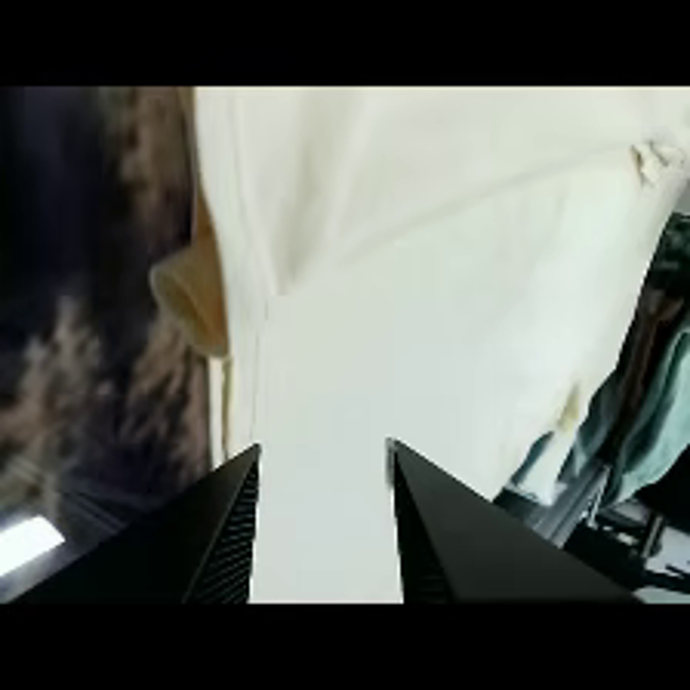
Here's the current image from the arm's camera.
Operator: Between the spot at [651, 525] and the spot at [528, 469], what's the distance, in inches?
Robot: 105.4
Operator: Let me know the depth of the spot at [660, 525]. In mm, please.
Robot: 3088
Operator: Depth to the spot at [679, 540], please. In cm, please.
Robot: 346.7
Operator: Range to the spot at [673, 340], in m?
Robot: 0.933
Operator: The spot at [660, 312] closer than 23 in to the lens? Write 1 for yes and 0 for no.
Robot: 0
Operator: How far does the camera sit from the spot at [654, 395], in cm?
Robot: 98.1
